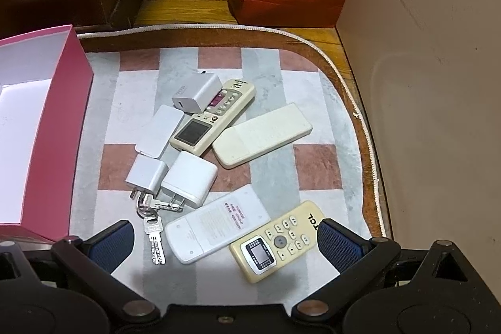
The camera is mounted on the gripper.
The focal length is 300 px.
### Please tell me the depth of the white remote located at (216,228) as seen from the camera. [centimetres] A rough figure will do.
Approximately 33 centimetres.

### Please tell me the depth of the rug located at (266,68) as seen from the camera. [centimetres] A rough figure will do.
Approximately 46 centimetres.

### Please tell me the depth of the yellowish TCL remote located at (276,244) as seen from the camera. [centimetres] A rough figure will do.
Approximately 33 centimetres.

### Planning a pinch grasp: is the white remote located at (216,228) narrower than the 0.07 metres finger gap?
Yes.

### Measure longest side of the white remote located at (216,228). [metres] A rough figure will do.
Approximately 0.12 metres.

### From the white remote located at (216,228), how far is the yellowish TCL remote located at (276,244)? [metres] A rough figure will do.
Approximately 0.07 metres.

